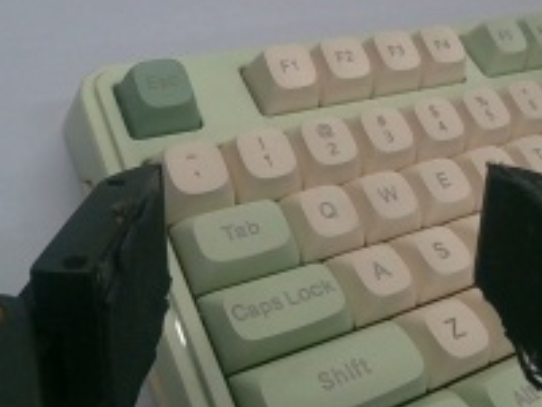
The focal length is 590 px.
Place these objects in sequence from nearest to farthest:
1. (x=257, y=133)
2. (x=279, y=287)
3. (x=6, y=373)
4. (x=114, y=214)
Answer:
(x=6, y=373), (x=114, y=214), (x=279, y=287), (x=257, y=133)

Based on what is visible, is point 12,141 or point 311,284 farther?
point 12,141

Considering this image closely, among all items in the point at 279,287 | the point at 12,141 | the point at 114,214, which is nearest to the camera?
the point at 114,214

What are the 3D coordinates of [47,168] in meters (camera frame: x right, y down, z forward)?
(-0.068, -0.011, 0.176)

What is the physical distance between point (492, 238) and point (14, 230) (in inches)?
4.91

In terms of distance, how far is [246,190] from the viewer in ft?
0.475

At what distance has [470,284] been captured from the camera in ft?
0.487

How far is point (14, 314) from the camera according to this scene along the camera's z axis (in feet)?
0.230

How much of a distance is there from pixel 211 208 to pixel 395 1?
7.08 inches

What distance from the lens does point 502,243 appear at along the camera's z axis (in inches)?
3.78

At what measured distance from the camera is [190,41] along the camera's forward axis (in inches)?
8.86

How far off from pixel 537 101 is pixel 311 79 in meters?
0.076

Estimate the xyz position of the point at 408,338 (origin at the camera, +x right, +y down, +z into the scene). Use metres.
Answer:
(0.030, 0.030, 0.130)

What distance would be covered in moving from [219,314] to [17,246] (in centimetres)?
6.8

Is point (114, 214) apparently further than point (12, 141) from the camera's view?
No

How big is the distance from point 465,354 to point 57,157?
128 mm

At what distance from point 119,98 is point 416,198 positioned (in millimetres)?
84

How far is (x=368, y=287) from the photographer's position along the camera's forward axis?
135 mm

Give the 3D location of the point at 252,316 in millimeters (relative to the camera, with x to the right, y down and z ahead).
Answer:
(-4, 24, 124)

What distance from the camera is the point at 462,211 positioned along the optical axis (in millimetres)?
160

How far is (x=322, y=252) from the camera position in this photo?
0.465 ft

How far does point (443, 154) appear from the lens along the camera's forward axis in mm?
171
